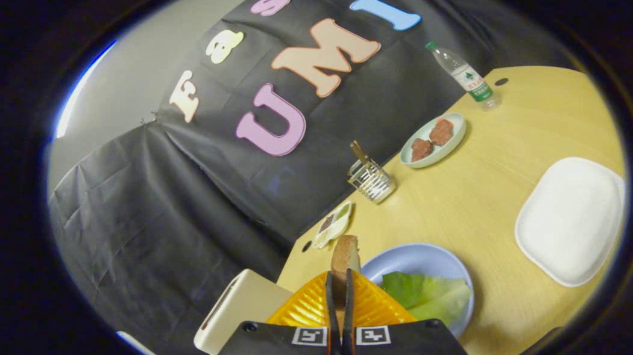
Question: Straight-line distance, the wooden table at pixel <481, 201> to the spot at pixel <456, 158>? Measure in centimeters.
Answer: 16.8 centimeters

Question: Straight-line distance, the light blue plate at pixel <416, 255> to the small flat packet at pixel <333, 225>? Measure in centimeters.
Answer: 38.1 centimeters

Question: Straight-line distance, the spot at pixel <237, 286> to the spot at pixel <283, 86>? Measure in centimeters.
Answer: 83.9 centimeters

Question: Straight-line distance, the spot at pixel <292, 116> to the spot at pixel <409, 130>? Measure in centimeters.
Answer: 48.9 centimeters

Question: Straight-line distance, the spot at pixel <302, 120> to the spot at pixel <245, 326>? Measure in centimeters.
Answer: 83.7 centimeters

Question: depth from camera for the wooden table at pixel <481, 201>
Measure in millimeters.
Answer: 198 millimeters

